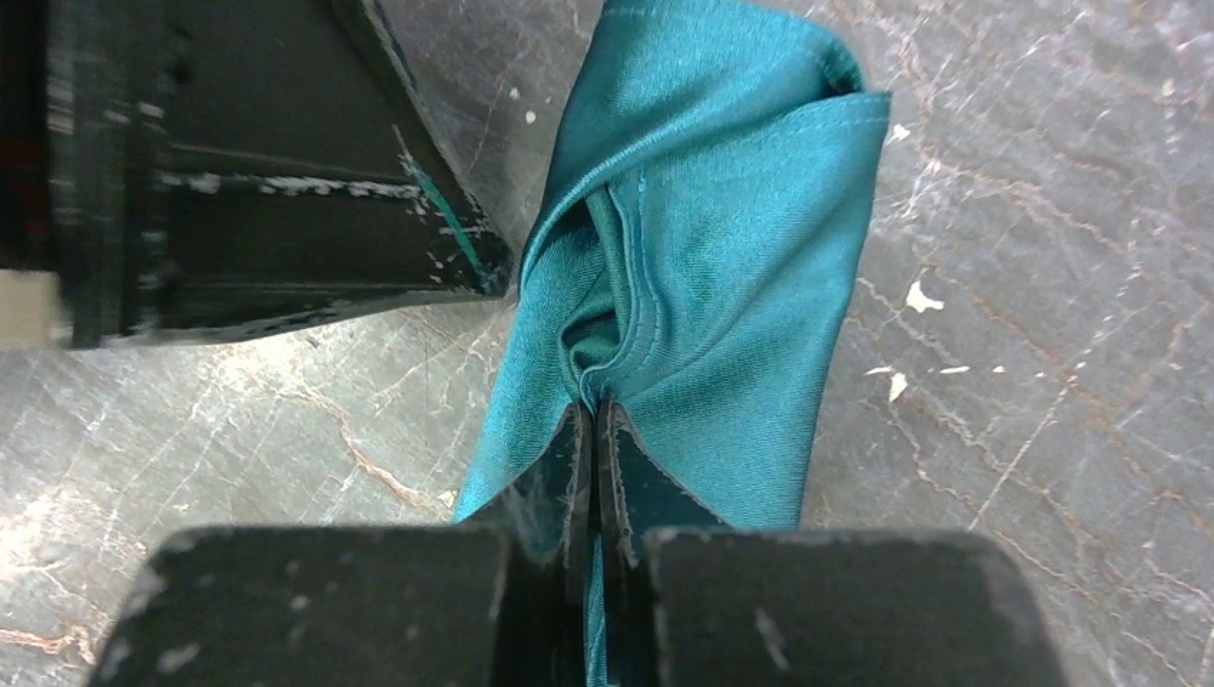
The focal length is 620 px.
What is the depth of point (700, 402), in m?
0.15
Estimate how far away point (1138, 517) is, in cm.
18.1
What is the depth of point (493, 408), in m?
0.16
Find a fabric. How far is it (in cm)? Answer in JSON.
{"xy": [693, 251], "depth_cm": 14.5}
